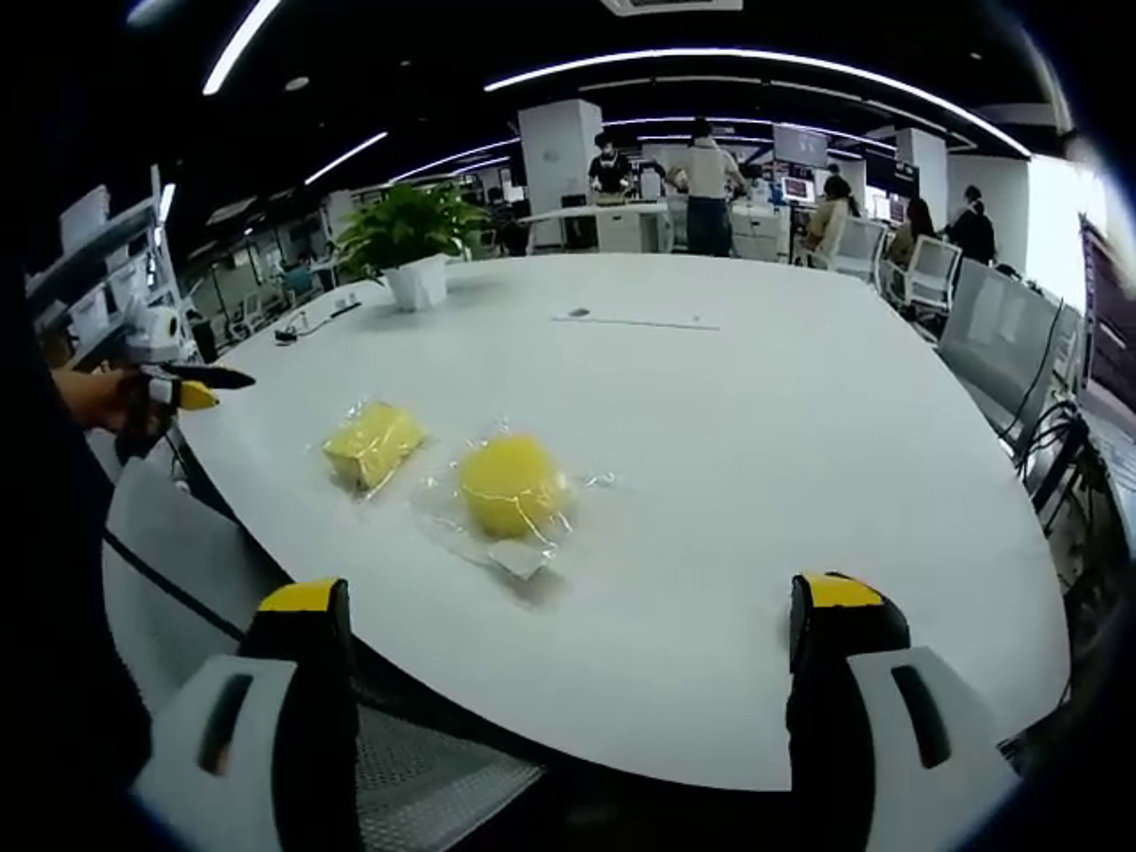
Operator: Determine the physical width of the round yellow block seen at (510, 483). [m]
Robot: Best guess: 0.08 m.
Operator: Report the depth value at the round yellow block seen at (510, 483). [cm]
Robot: The round yellow block seen at (510, 483) sits about 27 cm away.
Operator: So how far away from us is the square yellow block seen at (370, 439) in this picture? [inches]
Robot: It's 13 in away.
